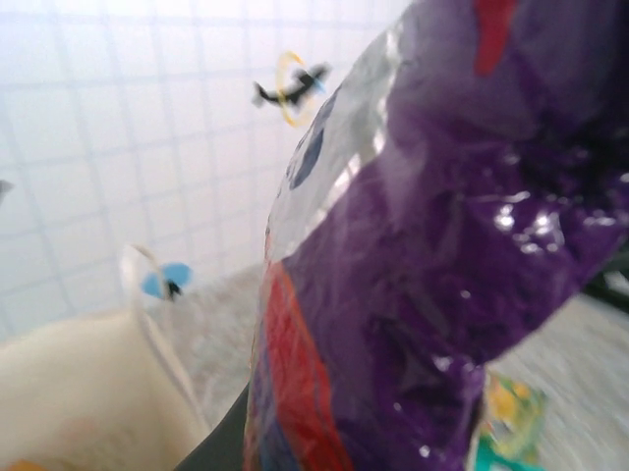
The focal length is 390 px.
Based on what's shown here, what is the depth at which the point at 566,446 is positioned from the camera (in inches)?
18.70

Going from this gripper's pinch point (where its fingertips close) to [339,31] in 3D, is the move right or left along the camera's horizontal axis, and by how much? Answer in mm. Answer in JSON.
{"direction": "right", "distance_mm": 49}

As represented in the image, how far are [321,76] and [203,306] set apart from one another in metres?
0.489

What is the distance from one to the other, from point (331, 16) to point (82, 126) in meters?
0.473

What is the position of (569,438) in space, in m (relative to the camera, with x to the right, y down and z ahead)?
(0.327, 0.256, 0.486)

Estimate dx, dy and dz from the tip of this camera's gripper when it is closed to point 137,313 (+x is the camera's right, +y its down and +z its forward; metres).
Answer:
(-0.131, 0.023, 0.186)

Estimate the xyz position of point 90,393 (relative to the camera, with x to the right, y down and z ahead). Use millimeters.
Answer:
(-175, 123, 299)

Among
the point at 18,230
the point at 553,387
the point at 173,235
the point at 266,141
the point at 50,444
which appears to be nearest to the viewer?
the point at 50,444

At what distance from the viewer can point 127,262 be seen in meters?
0.634

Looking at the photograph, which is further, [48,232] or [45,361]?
[48,232]

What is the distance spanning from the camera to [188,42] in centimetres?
56.2

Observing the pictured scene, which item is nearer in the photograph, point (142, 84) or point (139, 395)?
point (139, 395)

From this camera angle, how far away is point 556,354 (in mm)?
607

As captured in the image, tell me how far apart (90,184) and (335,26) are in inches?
20.21

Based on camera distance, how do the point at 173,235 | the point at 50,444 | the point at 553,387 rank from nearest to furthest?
the point at 50,444
the point at 553,387
the point at 173,235

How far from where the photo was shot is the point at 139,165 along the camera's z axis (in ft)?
1.921

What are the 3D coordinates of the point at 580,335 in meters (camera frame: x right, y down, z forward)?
(0.454, 0.166, 0.648)

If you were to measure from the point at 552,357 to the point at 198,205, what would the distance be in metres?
0.637

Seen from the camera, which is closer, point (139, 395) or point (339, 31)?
point (139, 395)

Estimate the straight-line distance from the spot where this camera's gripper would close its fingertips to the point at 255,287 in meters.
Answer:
0.649

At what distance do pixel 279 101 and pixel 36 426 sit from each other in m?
0.594

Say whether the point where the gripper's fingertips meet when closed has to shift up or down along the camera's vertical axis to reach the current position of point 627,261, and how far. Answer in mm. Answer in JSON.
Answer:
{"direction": "up", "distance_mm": 22}

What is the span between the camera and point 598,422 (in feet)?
1.661

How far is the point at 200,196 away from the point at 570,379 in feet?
2.148

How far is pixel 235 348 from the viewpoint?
0.600 metres

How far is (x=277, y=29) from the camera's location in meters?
0.647

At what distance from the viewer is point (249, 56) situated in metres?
0.633
